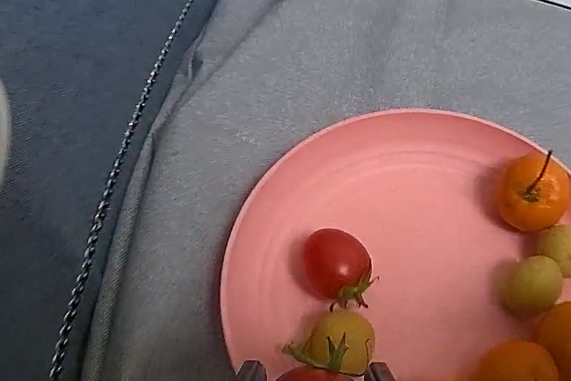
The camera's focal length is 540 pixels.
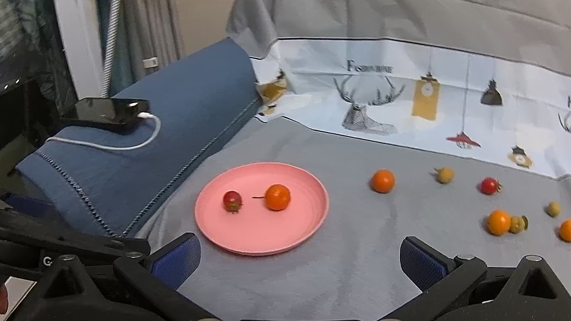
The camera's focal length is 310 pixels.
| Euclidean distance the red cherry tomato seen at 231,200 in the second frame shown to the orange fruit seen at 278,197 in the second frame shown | 7.2 cm |
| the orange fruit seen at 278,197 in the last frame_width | 4.0 cm |
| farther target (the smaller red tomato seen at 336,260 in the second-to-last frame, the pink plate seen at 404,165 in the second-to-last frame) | the pink plate |
